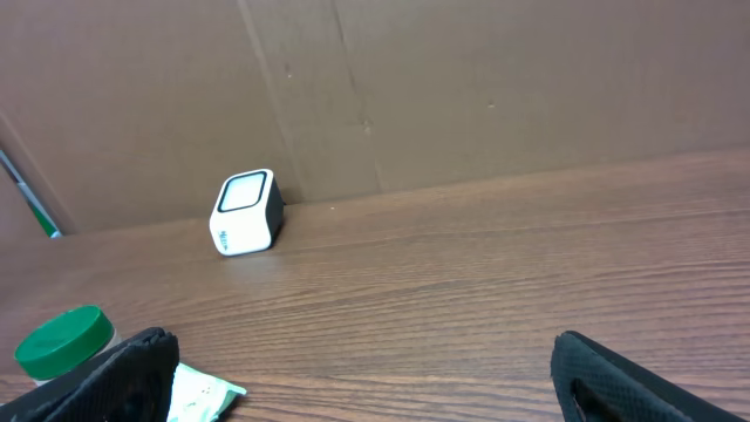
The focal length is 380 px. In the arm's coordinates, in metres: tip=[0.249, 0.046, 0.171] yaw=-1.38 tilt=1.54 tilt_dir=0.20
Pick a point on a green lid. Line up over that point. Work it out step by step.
Green lid: at (74, 334)
Spot straight below the gripper: below the image
Error right in the image ≈ -0.285 m
Error up in the image ≈ 0.169 m
Image right, in the arm's axes = (cos(yaw), sin(yaw)) = (cos(-1.38), sin(-1.38)) = (0.190, -0.982)
Image up, in the arm's axes = (-sin(yaw), cos(yaw)) = (0.982, 0.190)
Move = error right * image right + error up * image up = -0.285 * (0.190, -0.982) + 0.169 * (0.982, 0.190) = (0.112, 0.312) m
New position = tip + move = (0.249, 0.046) + (0.112, 0.312) = (0.361, 0.358) m
Distance to move = sqrt(0.112^2 + 0.312^2) = 0.331 m
Already lined up (within 0.02 m)? 0.331 >= 0.02, so no
